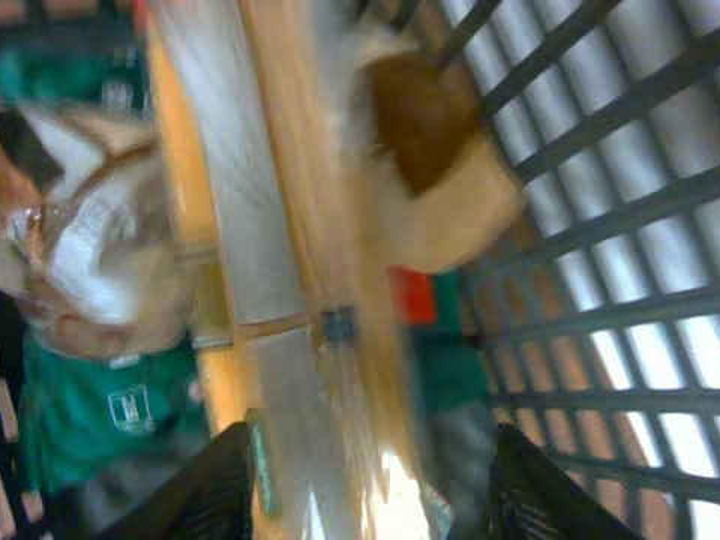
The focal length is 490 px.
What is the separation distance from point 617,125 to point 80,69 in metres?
0.229

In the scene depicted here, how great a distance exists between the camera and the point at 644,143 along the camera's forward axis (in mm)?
167

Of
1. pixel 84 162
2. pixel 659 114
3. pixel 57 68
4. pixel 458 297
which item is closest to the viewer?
pixel 659 114

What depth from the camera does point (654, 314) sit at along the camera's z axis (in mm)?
182

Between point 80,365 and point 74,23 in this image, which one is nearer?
point 80,365

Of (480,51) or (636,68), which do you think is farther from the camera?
(480,51)

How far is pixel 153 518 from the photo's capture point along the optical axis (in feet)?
0.199

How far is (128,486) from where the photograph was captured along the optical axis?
248 millimetres

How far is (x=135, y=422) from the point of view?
19.1 centimetres

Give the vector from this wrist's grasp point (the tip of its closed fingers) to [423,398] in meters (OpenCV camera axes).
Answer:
(0.033, 0.037, 0.174)

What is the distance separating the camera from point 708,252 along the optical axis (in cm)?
15.8

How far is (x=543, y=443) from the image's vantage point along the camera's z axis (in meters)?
0.259

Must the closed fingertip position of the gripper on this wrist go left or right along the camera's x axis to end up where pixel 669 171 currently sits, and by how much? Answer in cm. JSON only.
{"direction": "right", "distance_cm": 10.3}

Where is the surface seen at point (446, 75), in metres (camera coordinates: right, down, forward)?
(0.043, -0.097, 0.242)

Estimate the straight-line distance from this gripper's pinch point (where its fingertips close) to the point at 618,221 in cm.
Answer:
14.3

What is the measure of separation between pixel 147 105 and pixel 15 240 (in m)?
0.094

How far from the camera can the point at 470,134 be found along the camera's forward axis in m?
0.232

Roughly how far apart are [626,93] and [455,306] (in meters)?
0.148

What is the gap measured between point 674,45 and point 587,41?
0.109 feet

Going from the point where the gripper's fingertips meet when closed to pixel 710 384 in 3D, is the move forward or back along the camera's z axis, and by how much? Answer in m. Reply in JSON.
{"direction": "forward", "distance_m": 0.075}

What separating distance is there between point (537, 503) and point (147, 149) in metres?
0.184

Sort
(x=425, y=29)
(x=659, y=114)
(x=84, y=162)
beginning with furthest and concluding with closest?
(x=425, y=29) → (x=84, y=162) → (x=659, y=114)

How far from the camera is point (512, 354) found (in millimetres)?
265

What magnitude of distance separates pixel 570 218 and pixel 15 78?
24.7cm

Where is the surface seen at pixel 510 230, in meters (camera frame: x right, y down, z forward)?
(0.075, -0.020, 0.240)

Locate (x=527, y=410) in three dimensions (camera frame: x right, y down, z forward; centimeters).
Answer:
(9.3, 7.7, 26.6)
